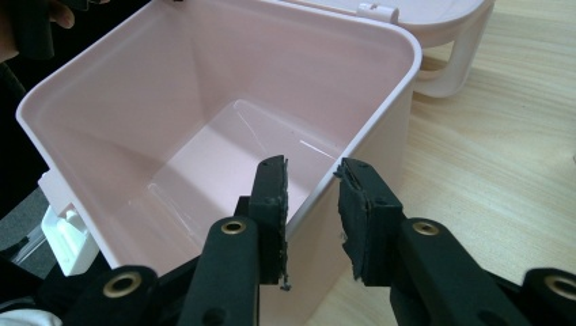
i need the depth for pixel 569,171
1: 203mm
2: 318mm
1
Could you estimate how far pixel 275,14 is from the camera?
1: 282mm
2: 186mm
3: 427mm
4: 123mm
2
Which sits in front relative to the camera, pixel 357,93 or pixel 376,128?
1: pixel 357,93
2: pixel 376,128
2
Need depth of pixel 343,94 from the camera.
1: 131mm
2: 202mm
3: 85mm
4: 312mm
2
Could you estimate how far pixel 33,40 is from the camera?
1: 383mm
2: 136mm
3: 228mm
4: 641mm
3
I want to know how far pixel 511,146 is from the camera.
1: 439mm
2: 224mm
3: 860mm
2
